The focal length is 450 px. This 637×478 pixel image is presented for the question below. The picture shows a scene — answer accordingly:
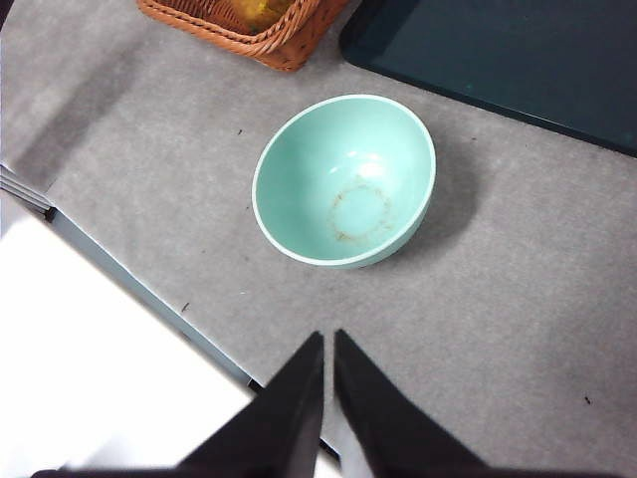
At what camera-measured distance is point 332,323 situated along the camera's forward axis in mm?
305

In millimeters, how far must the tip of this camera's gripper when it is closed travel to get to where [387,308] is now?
179

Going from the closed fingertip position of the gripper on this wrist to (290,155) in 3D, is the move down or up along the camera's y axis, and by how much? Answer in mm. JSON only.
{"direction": "up", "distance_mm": 85}

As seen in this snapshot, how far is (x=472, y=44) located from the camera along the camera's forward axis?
347mm

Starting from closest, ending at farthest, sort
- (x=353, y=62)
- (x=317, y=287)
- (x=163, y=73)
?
(x=317, y=287) → (x=353, y=62) → (x=163, y=73)

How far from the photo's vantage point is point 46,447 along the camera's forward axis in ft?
1.115

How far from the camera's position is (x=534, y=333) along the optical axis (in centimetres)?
26.3

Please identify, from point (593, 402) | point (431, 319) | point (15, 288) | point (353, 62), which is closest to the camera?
point (593, 402)

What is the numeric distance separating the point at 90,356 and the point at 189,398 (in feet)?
0.332

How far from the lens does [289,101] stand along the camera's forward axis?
0.390m

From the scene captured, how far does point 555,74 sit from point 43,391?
1.495ft

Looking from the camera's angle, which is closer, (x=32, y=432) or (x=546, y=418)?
(x=546, y=418)

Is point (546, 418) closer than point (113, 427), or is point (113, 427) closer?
point (546, 418)

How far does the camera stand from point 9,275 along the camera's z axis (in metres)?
0.420

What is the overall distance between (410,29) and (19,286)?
41.3 cm

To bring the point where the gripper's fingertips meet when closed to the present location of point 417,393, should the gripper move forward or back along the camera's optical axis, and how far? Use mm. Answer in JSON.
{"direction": "forward", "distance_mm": 149}

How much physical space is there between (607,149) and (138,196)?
1.207ft

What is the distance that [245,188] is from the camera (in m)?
0.371

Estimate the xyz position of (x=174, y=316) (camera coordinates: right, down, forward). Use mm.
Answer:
(-118, 61, 351)

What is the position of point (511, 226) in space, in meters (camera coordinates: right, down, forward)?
(0.119, -0.007, 0.290)

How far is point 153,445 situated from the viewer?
31.3 cm

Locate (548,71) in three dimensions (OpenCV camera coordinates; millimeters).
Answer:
(156, -117, 317)

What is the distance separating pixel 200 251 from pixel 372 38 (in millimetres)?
229

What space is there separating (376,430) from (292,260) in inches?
10.33

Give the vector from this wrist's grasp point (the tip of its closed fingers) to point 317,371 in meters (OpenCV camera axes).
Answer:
(-0.003, 0.000, -0.026)

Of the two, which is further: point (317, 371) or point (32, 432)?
point (32, 432)

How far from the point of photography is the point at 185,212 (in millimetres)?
381
